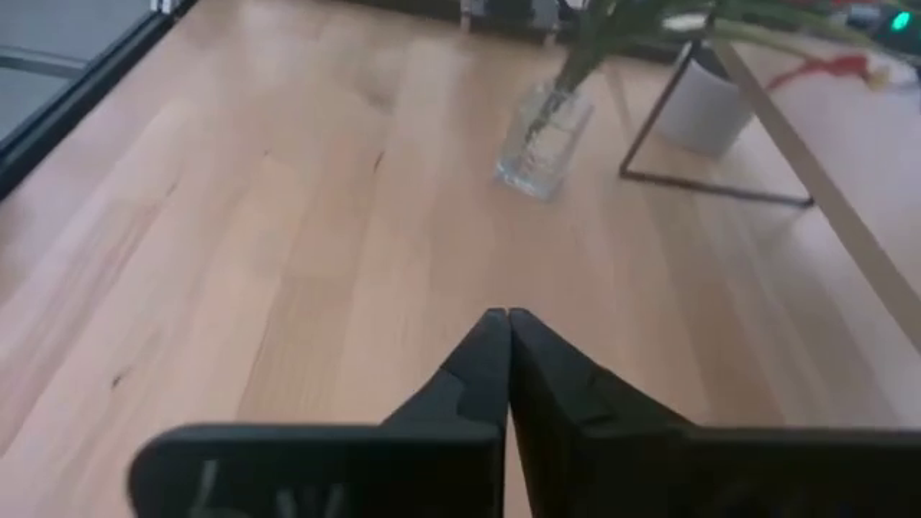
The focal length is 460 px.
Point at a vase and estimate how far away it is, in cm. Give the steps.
Position in the image: (554, 112)
Edge pixels: (520, 191), (561, 91)
Span in pixels = √((561 − 520)² + (191 − 91)²) = 108 px
True span ≈ 8.6 cm
Depth = focal length × true span ÷ span in pixels = 460 × 8.6 ÷ 108 = 36.6 cm
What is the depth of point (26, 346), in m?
0.241
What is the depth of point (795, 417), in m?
0.299
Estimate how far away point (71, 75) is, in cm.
37.4
